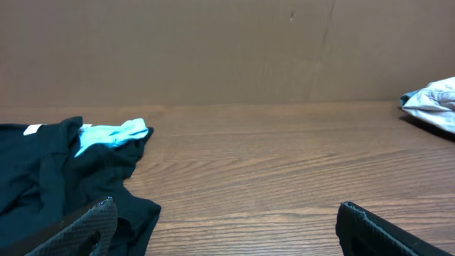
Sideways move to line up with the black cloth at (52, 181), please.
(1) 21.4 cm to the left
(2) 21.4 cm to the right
(1) 21.4 cm to the left

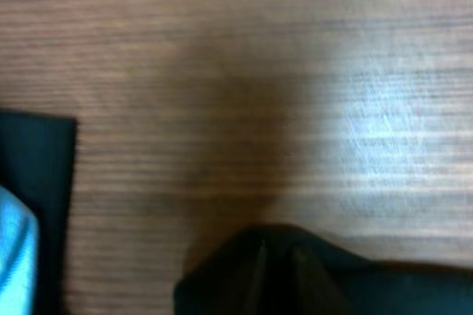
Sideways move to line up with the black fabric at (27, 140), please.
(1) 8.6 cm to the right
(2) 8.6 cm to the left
(2) 8.6 cm to the left

